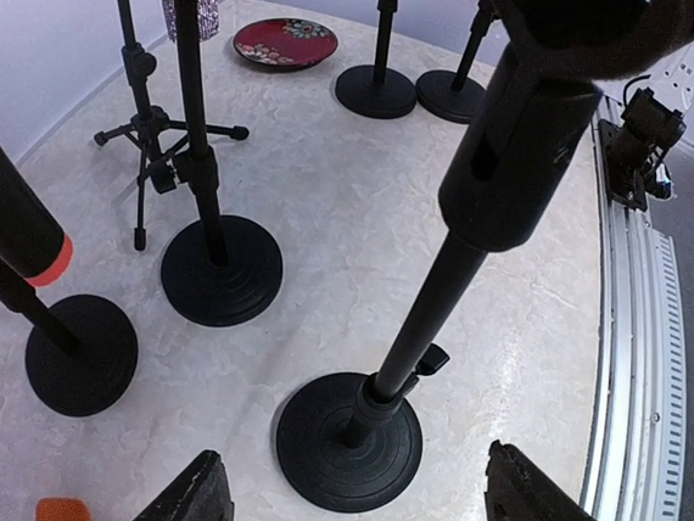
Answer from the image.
camera-to-microphone at (4, 211) distance ... 13.8 cm.
remaining stroke from the fingertips to the black round-foot stand at (79, 384) ... 15.5 cm.
gripper aim correction toward the microphone at (4, 211) ... Left: 14.7 cm / up: 4.4 cm.
lateral correction for the black round-foot stand at (79, 384) ... Left.
